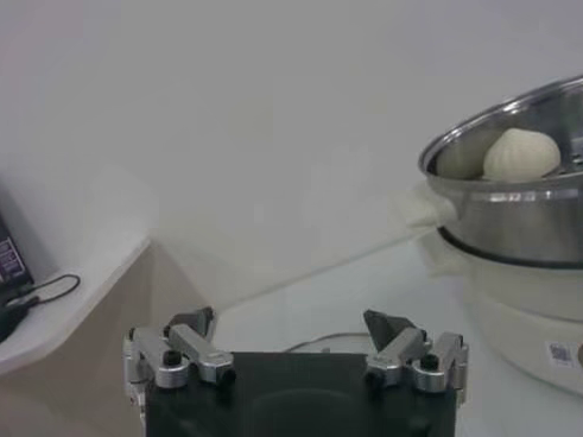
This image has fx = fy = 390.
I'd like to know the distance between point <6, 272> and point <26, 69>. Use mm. Roughly 389 millimeters in a straight line.
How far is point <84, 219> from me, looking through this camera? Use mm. I'd say 750 millimeters.
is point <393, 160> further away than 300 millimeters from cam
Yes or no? Yes.
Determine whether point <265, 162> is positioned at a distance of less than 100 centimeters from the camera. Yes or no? Yes.
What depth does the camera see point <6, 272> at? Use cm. Roughly 73.9 centimeters.
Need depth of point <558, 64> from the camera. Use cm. The depth is 64.7 centimeters.
